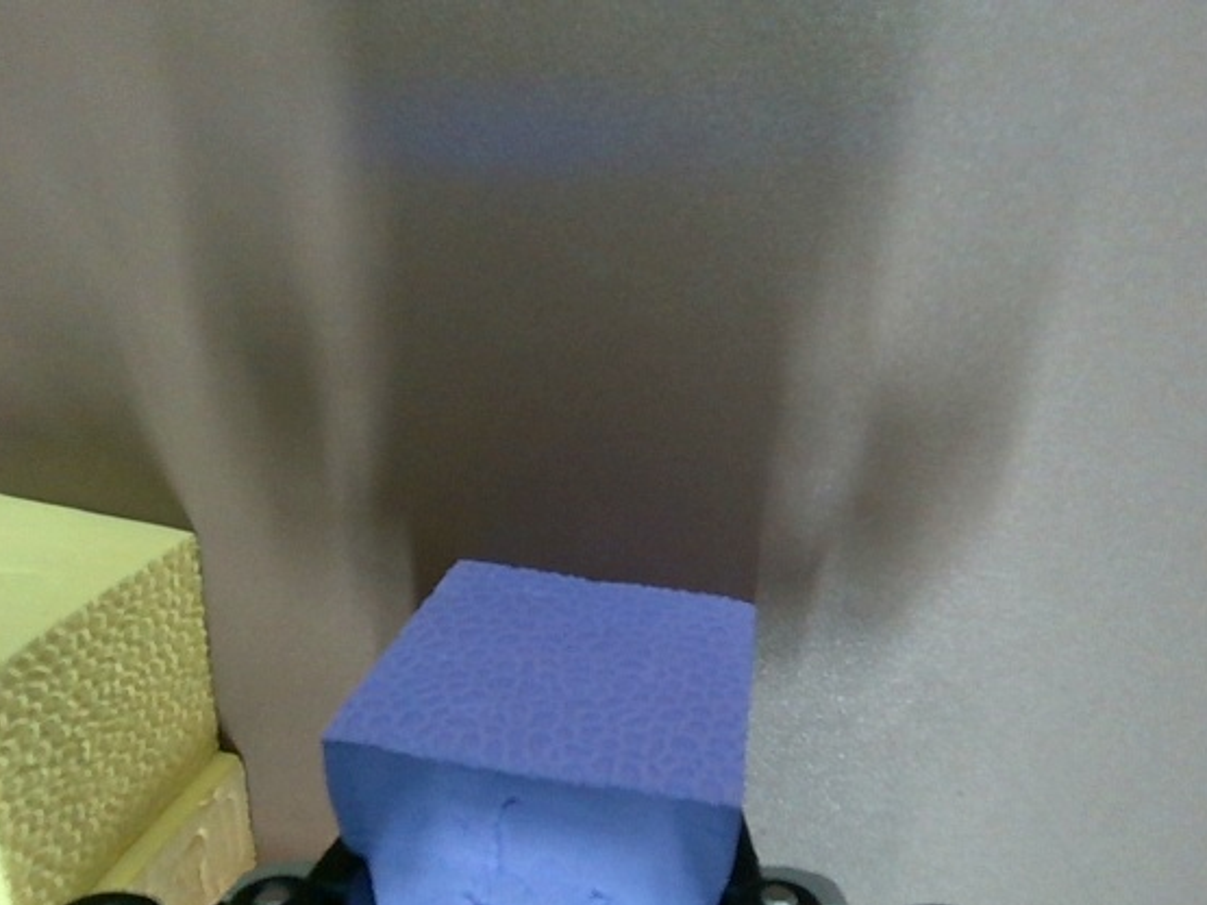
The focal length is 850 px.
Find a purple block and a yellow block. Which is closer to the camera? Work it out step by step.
Purple block: pixel (538, 751), depth ≈ 11.7 cm
Yellow block: pixel (59, 675), depth ≈ 14.7 cm
Compare the depths: 11.7 < 14.7
Closer: purple block
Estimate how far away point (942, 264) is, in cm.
13.0
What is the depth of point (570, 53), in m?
0.128
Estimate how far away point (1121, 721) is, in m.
0.155
